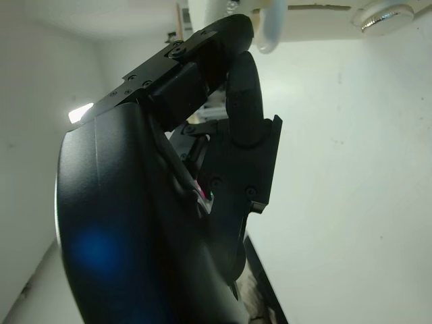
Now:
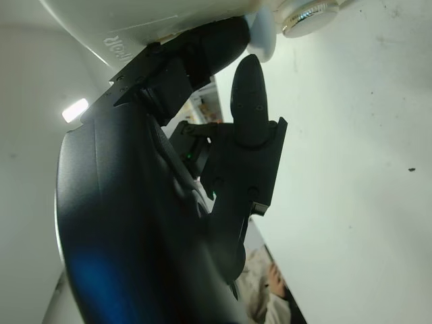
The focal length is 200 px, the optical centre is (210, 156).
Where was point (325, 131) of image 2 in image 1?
[411, 103]
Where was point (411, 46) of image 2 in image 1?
out of view
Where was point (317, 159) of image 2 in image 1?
[393, 135]
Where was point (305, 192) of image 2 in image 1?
[363, 176]
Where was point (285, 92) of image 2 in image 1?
[371, 72]
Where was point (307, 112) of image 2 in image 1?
[394, 88]
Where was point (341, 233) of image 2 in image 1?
[401, 211]
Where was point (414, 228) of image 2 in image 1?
out of view
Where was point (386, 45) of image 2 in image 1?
out of view
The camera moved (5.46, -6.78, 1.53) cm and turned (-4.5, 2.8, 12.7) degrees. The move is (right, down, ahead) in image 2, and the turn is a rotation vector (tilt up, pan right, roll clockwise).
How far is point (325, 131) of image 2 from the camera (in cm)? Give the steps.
Same point in image 1: (411, 103)
Lens distortion: small
With the camera's turn undone = (411, 103) rotated by (4.5, -2.8, -12.7) degrees = (381, 47)
Shift in y = 47 − 131 = -84 px
Pixels from centre = 47 − 156 = -109 px
Depth = (focal length × move down − pixels from centre × move ahead) ÷ shift = (200 × (-6.78) − (-109) × 1.53) ÷ (-84) = (-1356 − (-166.77)) ÷ (-84) = -1189.23 ÷ (-84) = 14.2 cm
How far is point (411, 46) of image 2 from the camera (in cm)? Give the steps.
Same point in image 1: out of view, so can't triangulate
Depth ≈ 7.2 cm
